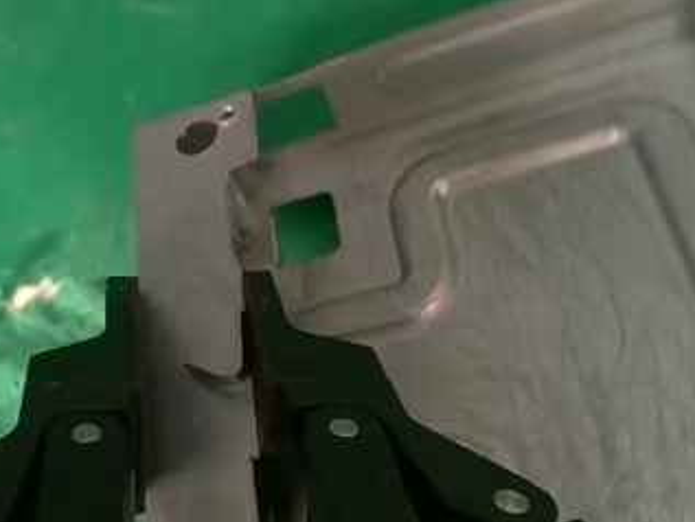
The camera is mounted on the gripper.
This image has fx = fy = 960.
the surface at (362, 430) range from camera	4.8 inches
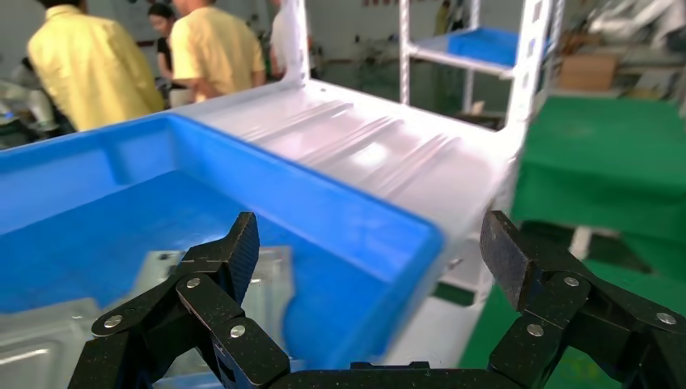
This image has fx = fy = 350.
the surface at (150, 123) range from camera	17.6 inches
